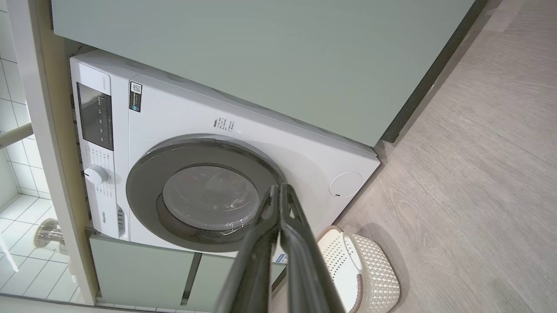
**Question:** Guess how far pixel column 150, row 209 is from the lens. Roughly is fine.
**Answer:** around 66 cm

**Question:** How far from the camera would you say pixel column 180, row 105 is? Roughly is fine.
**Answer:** around 49 cm

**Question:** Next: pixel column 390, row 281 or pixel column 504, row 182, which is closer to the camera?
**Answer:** pixel column 504, row 182

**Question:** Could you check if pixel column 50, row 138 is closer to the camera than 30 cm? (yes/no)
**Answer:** no

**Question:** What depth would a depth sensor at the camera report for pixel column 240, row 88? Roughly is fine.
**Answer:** around 49 cm

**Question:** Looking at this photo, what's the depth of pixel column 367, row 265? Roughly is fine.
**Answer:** around 49 cm

